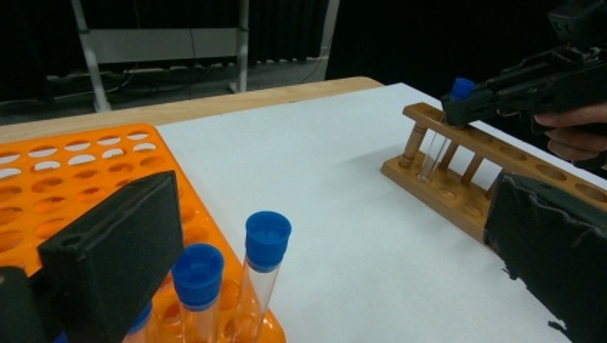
Input: Suppose the arm on whichever side of the frame is closer handles the blue-capped test tube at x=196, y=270. Is that the left-side arm?
Output: yes
Input: Were the orange rack at x=62, y=170 exchanged with an item placed at the very middle of the picture, in which direction, left or right, would the orange rack at x=62, y=170 be carried?
Output: right
Input: Which half of the photo, right or left, would you crop off to get rid of the blue-capped test tube?
Output: left
